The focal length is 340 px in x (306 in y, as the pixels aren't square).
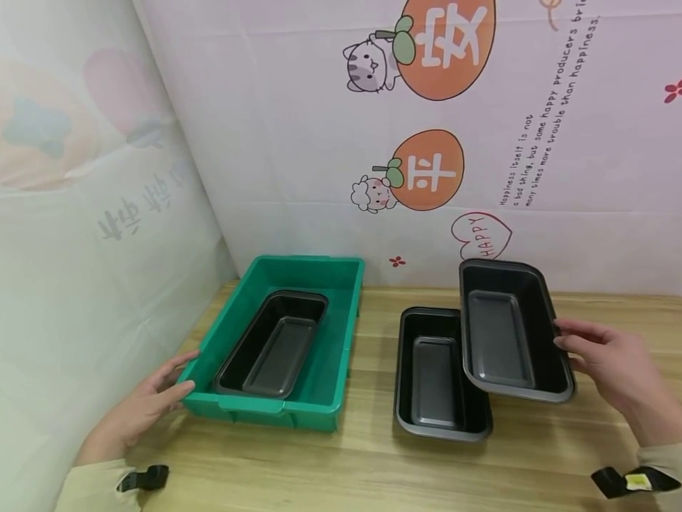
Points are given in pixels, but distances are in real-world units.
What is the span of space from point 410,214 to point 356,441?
0.431 m

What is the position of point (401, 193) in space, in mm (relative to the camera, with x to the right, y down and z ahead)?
(110, -127, 615)

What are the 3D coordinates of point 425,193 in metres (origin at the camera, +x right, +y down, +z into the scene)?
(0.154, -0.125, 0.611)

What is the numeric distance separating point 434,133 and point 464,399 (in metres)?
0.470

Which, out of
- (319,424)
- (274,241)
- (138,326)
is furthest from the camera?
(274,241)

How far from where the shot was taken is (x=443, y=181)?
1.941ft

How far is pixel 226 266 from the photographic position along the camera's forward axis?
0.812 meters

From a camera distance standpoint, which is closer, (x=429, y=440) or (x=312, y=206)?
(x=429, y=440)

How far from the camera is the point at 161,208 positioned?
1.843 ft

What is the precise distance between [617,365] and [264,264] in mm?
608

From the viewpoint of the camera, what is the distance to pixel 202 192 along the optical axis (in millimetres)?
683

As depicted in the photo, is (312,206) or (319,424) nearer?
(319,424)

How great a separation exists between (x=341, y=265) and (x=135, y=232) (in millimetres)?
374

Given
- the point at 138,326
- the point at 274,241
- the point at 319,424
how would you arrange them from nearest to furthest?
the point at 319,424 → the point at 138,326 → the point at 274,241

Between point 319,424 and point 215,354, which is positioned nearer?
point 319,424

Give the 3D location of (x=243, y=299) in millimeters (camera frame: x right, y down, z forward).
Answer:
(-194, 95, 676)

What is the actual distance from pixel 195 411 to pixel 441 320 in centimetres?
45.3

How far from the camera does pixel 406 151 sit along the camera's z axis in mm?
559

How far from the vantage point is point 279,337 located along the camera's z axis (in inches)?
26.06

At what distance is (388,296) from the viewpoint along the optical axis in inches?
29.83

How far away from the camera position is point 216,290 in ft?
2.601

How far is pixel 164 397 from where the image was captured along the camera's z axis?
0.457m

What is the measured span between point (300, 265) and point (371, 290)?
181 millimetres
